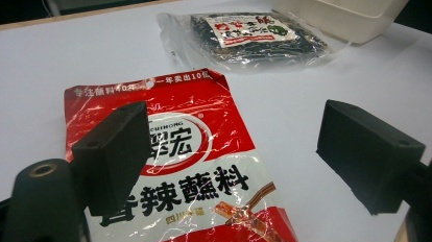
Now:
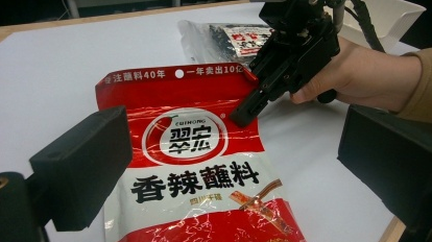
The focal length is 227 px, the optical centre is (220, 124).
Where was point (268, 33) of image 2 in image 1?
[254, 21]
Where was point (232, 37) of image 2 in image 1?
[215, 27]
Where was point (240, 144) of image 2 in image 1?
[226, 144]
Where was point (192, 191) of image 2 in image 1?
[169, 207]
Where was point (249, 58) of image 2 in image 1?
[234, 49]
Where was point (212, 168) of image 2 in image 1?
[193, 177]
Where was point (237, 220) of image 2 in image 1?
[222, 239]
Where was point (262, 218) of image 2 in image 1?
[252, 233]
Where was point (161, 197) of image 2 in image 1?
[131, 217]
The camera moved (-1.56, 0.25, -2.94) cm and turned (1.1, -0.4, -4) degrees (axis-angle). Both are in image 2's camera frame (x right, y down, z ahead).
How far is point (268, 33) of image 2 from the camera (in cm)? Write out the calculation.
In image 1: (254, 21)
Lens distortion: small
Without the rotation = (254, 21) rotated by (-1.1, 0.4, 4) degrees = (262, 29)
Disparity in x = 262 - 268 = -6 px, too small to triangulate
Estimated depth ~ 40.8 cm
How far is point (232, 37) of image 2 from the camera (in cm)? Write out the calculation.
In image 1: (215, 27)
Lens distortion: small
Without the rotation = (215, 27) rotated by (-1.1, 0.4, 4) degrees = (223, 32)
Disparity in x = 223 - 232 = -9 px, too small to triangulate
Estimated depth ~ 38.6 cm
